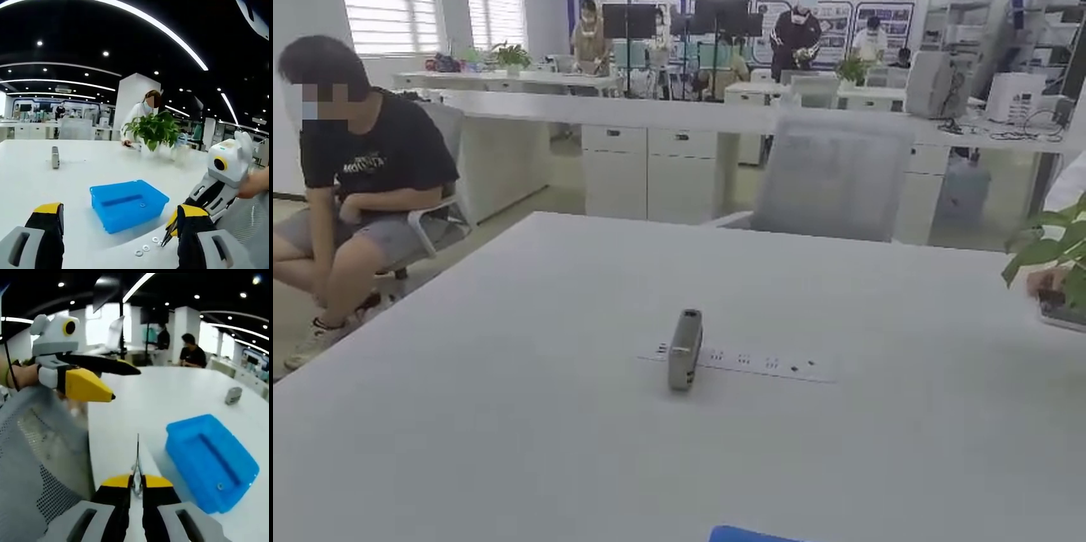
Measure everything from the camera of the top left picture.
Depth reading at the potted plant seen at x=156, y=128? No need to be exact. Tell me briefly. The potted plant seen at x=156, y=128 sits 0.73 metres from the camera.
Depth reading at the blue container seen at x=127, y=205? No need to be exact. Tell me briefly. The blue container seen at x=127, y=205 sits 0.28 metres from the camera.
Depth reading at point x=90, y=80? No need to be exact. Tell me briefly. Point x=90, y=80 sits 4.24 metres from the camera.
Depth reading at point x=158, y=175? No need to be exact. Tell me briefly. Point x=158, y=175 sits 0.54 metres from the camera.
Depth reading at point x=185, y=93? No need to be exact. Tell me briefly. Point x=185, y=93 sits 3.98 metres from the camera.
